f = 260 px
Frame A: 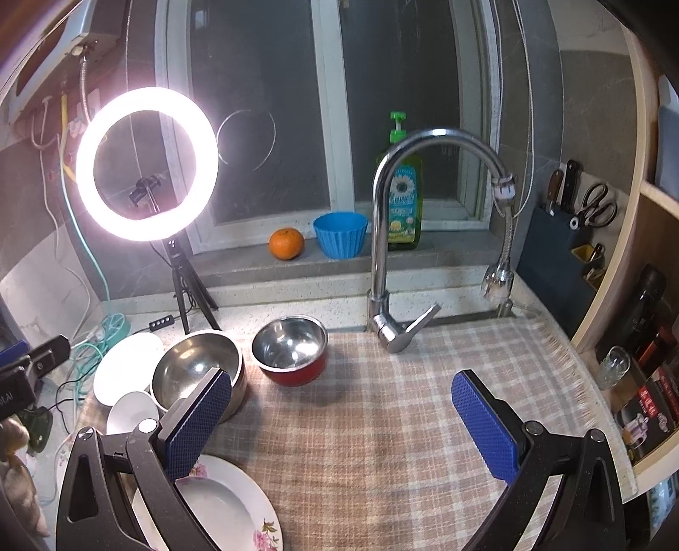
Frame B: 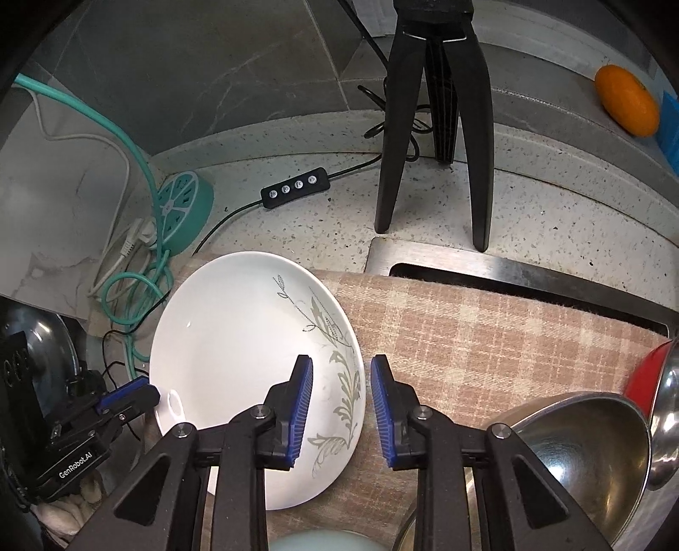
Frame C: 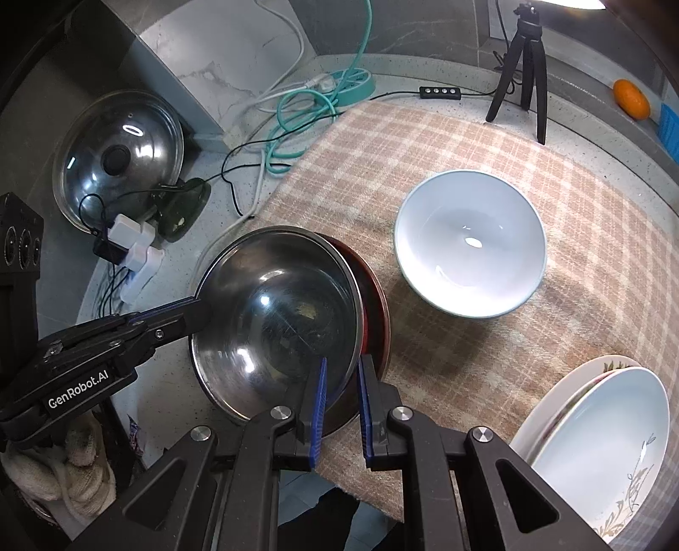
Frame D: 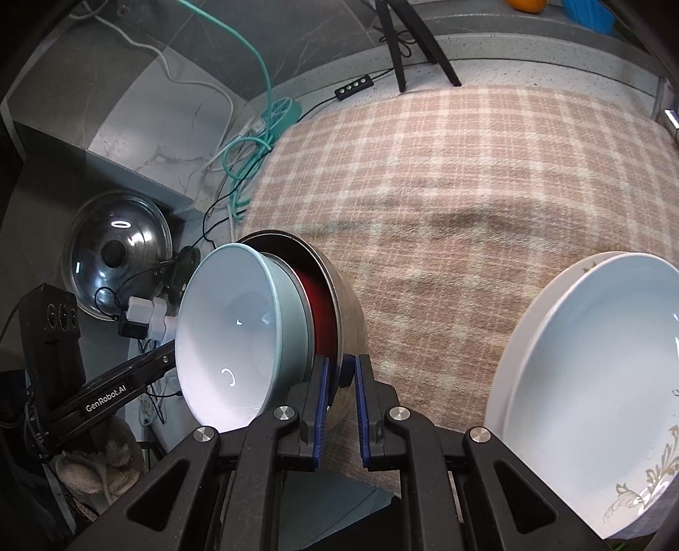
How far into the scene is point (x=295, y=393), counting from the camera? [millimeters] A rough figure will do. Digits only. 92
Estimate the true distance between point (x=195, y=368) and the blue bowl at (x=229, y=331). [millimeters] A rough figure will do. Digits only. 37
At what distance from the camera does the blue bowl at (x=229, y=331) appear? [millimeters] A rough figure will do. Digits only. 159
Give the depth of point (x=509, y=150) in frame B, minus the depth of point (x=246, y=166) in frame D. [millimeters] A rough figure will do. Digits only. -293
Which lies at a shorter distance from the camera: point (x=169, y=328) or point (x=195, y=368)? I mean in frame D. point (x=195, y=368)
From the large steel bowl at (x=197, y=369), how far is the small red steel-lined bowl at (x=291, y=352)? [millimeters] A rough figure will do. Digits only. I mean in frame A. 149
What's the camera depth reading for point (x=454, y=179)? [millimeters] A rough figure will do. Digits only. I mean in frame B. 209
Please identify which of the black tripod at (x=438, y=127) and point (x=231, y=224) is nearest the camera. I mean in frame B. black tripod at (x=438, y=127)
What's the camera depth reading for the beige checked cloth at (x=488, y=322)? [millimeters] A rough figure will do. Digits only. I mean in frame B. 147
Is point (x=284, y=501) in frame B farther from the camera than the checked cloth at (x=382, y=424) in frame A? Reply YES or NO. NO
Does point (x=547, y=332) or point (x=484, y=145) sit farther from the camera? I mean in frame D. point (x=484, y=145)
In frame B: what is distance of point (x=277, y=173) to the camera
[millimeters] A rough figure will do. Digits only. 267
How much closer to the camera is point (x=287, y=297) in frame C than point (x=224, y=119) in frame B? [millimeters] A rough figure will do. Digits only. 67
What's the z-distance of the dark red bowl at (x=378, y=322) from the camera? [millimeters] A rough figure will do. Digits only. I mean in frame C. 141
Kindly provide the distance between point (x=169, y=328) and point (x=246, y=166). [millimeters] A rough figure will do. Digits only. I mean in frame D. 365
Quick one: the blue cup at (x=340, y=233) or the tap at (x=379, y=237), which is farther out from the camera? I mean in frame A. blue cup
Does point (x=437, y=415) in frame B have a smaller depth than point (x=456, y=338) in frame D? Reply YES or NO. YES
